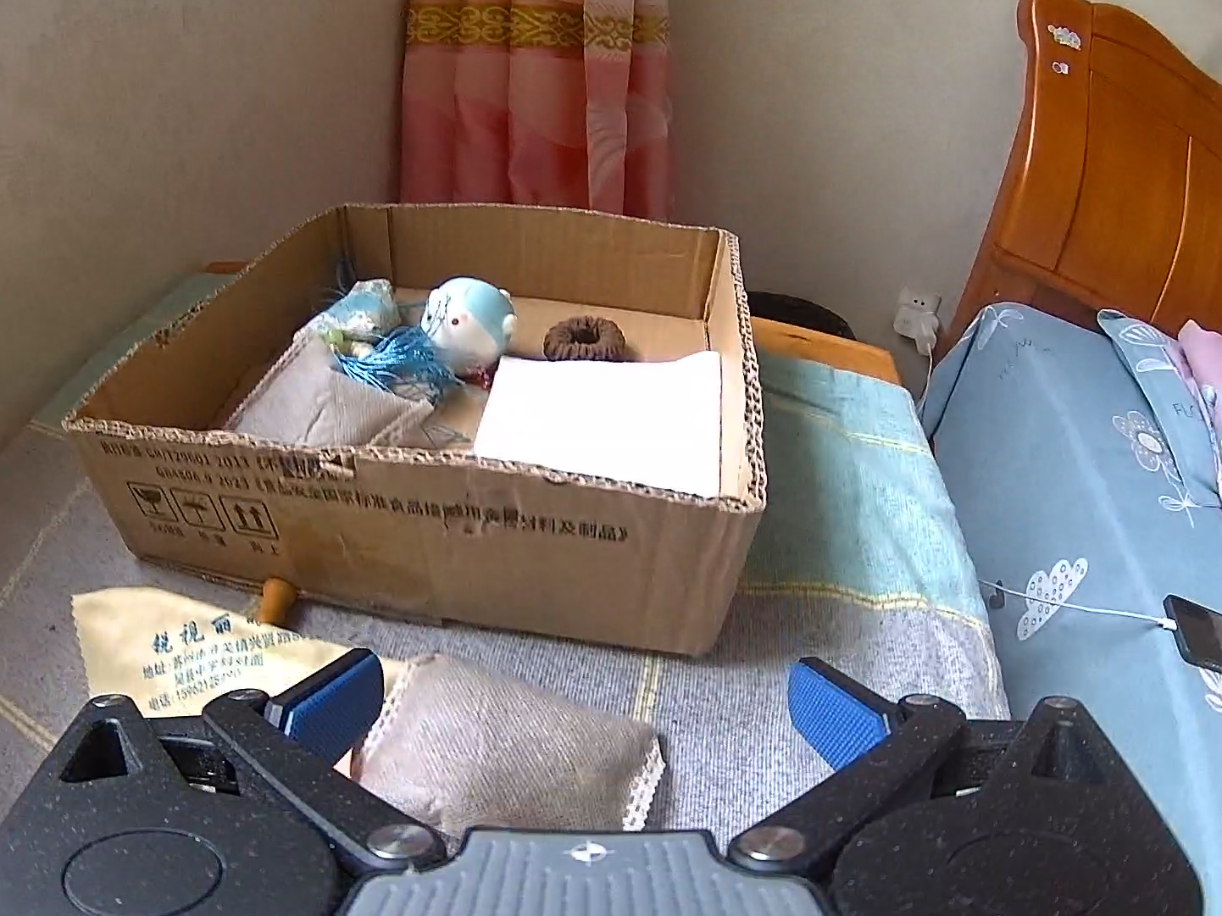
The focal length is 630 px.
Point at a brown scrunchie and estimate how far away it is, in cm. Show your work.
Position in the image: (578, 338)
Opposite edges: (545, 337), (625, 338)
Apparent span = √((625 − 545)² + (338 − 337)²) = 80 px
True span ≈ 4.1 cm
Depth = focal length × true span ÷ apparent span = 630 × 4.1 ÷ 80 = 32.3 cm
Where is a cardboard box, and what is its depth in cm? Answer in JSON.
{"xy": [376, 530], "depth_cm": 18.6}
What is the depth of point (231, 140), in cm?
42.0
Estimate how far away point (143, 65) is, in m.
0.286
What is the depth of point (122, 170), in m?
0.316
